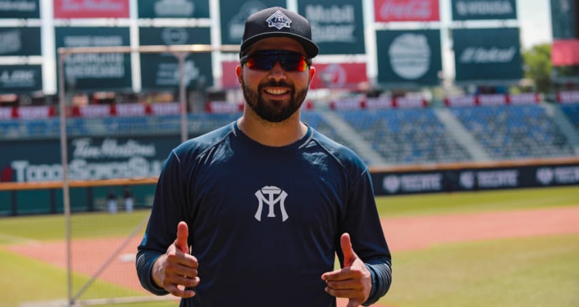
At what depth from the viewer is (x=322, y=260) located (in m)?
2.94

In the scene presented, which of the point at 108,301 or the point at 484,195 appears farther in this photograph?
the point at 484,195

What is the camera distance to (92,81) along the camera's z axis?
129ft

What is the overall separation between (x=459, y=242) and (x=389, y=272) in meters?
14.3

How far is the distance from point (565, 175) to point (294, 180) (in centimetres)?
3761

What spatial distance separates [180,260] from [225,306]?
0.38 meters

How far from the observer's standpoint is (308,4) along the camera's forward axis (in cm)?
4197

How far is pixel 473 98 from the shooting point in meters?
46.4

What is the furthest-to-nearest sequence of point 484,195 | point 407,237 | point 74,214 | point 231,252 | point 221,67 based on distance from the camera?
point 221,67 → point 484,195 → point 74,214 → point 407,237 → point 231,252

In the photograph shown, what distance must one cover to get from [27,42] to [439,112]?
82.0ft

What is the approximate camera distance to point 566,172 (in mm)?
37594

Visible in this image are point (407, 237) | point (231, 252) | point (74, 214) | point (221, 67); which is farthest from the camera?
point (221, 67)

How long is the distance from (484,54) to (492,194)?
45.1 feet

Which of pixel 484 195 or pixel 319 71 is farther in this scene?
pixel 319 71

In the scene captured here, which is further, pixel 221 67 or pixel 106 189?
pixel 221 67

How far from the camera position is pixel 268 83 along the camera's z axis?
2990 millimetres

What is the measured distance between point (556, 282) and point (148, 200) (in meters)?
10.7

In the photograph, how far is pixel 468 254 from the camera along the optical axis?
47.7ft

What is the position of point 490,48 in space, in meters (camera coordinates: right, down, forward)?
(12.61, -6.59, 44.88)

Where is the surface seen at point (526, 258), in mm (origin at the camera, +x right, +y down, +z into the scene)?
(4445, 1963, 13453)

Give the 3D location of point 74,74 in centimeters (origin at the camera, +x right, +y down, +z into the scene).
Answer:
(-1171, -429, 3903)

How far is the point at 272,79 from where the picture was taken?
2975 mm

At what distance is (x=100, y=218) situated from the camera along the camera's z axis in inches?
968
